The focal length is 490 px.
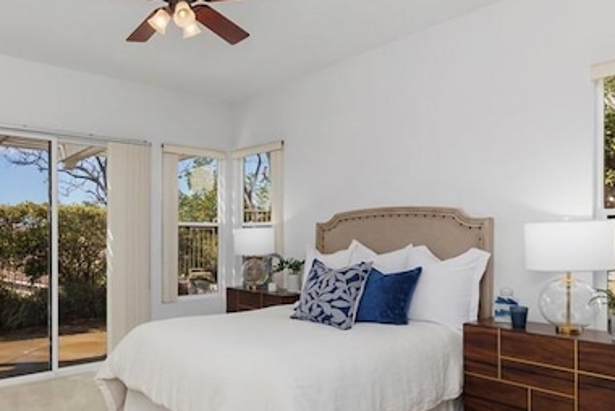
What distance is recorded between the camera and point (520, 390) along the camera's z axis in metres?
2.76

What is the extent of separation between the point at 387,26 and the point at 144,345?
282 cm

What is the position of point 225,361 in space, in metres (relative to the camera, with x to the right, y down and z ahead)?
(-0.39, 0.74, 2.23)

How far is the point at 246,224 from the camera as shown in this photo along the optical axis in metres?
5.32

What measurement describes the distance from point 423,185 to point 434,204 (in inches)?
7.1

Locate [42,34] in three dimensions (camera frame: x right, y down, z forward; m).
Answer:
(-1.99, -1.28, 3.52)

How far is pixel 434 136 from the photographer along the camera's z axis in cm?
384

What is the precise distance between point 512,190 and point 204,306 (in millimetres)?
3202

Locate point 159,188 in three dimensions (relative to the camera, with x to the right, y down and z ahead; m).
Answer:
(-1.52, -0.17, 4.86)

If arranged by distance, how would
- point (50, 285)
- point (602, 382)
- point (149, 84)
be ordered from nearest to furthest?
point (602, 382)
point (50, 285)
point (149, 84)

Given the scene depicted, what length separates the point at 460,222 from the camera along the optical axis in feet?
11.7

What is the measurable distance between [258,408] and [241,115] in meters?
3.97

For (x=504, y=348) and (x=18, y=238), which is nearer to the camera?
(x=504, y=348)

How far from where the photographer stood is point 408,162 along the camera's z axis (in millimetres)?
3984

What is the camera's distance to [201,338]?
8.30ft

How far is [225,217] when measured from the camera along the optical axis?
543 cm

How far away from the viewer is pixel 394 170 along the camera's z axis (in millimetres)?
4072

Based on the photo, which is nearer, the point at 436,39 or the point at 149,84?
the point at 436,39

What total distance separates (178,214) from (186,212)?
0.36 ft

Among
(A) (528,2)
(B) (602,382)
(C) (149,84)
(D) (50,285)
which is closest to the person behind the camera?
(B) (602,382)

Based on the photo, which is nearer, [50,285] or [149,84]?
[50,285]

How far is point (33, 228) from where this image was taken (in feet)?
13.3

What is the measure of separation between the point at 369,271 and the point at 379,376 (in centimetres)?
93
